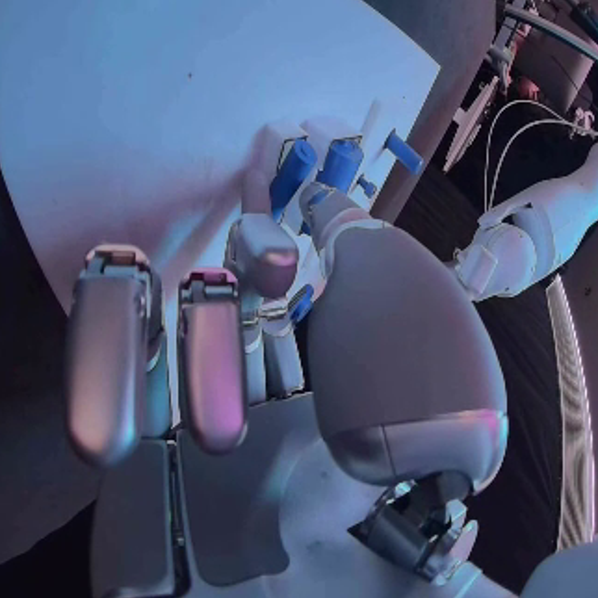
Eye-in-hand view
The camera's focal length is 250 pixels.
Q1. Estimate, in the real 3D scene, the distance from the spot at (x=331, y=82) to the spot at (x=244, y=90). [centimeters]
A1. 6.4 cm

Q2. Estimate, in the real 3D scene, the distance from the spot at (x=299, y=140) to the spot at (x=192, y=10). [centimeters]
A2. 7.3 cm

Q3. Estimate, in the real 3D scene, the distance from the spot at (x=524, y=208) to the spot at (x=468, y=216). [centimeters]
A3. 226.2 cm

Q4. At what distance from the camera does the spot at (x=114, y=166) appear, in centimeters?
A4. 6.8 cm

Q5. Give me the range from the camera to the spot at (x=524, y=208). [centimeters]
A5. 26.9 cm

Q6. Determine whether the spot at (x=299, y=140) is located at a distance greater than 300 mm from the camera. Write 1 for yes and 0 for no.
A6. 0

